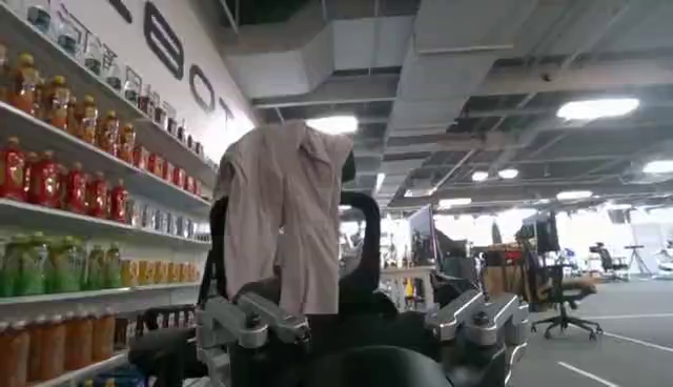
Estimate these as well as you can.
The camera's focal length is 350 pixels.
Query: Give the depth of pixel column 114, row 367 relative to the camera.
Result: 86.9 centimeters from the camera.
